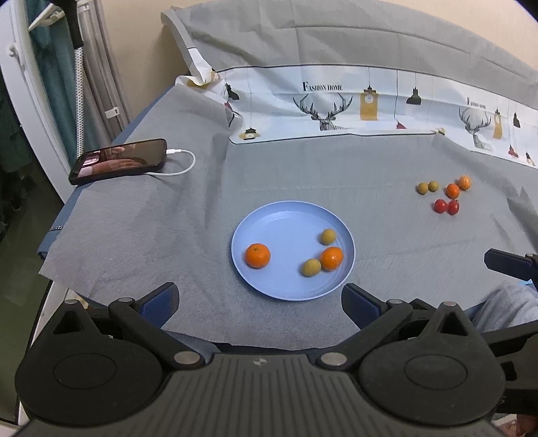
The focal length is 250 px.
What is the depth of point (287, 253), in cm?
41.2
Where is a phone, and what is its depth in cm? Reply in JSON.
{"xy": [141, 157], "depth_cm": 33.9}
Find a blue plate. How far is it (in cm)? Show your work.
Position in the image: (288, 226)
Edges: (231, 250), (355, 250)
Size in the image = 355 - 231 = 124 px
Real size ≈ 20.1 cm
Distance = focal length · real size / size in the image = 250 · 20.1 / 124 = 40.5 cm
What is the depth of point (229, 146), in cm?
65.0
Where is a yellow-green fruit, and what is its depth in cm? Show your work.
Position in the image: (312, 266)
Edges: (301, 272), (320, 263)
Size in the image = √((320 - 301)² + (272 - 263)²) = 21 px
Real size ≈ 3.2 cm
Distance = focal length · real size / size in the image = 250 · 3.2 / 21 = 38.1 cm
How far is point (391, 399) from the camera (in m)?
0.04
